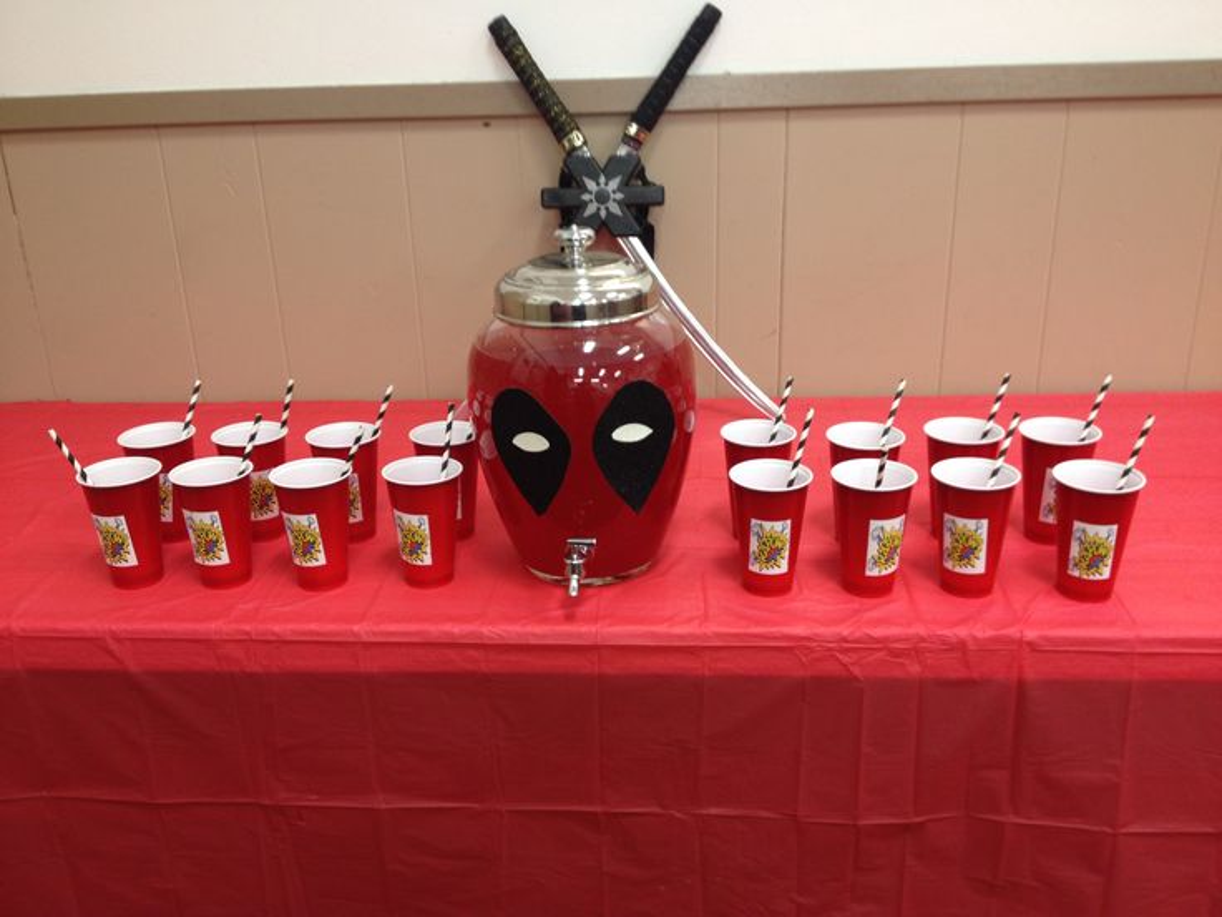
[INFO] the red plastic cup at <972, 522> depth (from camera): 1.37 metres
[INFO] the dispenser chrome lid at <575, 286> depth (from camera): 1.37 metres
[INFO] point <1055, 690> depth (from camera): 1.34 metres
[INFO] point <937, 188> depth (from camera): 2.05 metres
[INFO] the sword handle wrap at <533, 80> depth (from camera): 1.95 metres
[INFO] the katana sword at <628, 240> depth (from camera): 1.99 metres
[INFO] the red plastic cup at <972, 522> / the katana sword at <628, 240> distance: 0.81 metres
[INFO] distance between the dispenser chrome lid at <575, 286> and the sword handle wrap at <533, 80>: 0.69 metres
